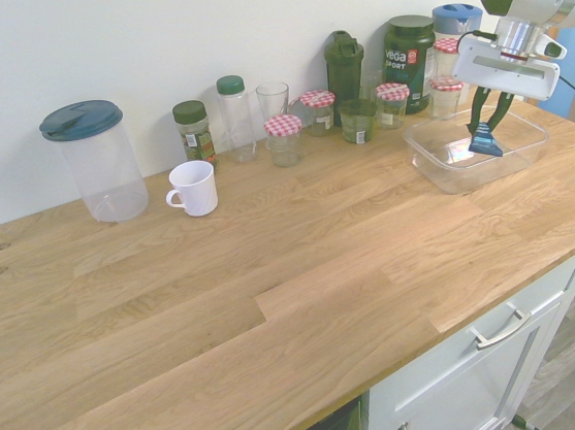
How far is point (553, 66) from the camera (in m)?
0.752
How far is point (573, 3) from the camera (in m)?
0.610
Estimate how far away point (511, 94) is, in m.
0.793
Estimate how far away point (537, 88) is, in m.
0.776
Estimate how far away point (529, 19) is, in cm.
64.8
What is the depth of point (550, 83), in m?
0.769
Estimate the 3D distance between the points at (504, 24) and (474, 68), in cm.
8.9
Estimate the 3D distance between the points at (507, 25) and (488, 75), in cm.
9.3
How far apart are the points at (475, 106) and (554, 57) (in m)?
0.158
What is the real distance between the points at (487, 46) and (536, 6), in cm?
13.8
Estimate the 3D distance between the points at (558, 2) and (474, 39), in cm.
16.8
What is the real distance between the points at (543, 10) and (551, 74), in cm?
17.8
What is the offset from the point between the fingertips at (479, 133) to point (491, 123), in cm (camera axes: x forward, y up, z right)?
-2.2, 1.8, 1.6
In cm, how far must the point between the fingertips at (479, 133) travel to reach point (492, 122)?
3.6
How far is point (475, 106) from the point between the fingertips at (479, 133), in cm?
5.9
